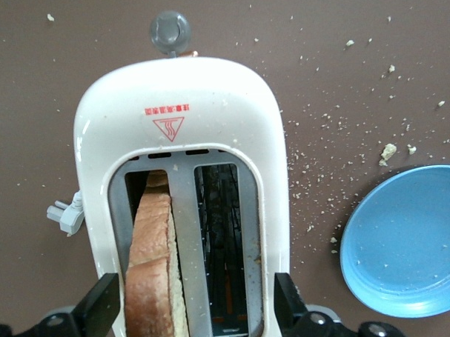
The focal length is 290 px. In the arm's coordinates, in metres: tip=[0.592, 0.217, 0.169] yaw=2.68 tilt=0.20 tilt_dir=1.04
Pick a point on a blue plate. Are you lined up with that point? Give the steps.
Blue plate: pixel (394, 256)
Spot straight below the gripper: (199, 259)
Error right in the image ≈ 0.233 m
Error up in the image ≈ -0.103 m
Image right, in the arm's axes = (cos(yaw), sin(yaw)) = (cos(2.68), sin(2.68)) = (-0.895, 0.445)
Image up, in the arm's axes = (-sin(yaw), cos(yaw)) = (-0.445, -0.895)
Move = error right * image right + error up * image up = 0.233 * (-0.895, 0.445) + (-0.103) * (-0.445, -0.895) = (-0.163, 0.196) m
Goal = tip + move = (0.592, 0.217) + (-0.163, 0.196) = (0.429, 0.413) m
Distance to move = sqrt((-0.163)^2 + 0.196^2) = 0.255 m
Lined up (within 0.02 m)? 0.255 >= 0.02, so no
